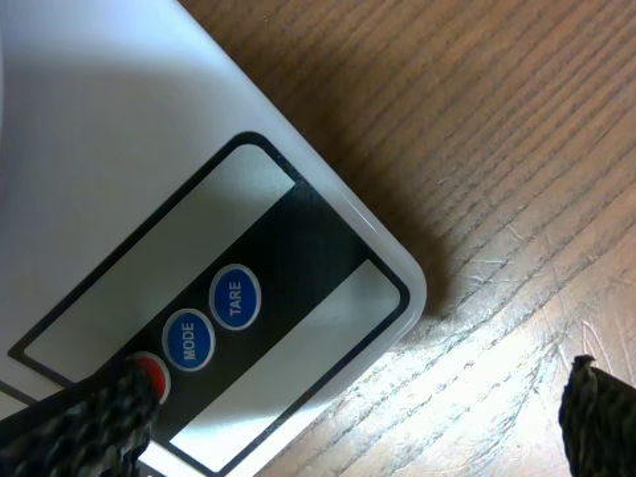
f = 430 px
The lateral shift required before the jaws line up with the scale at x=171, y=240 is 3.8 cm left.
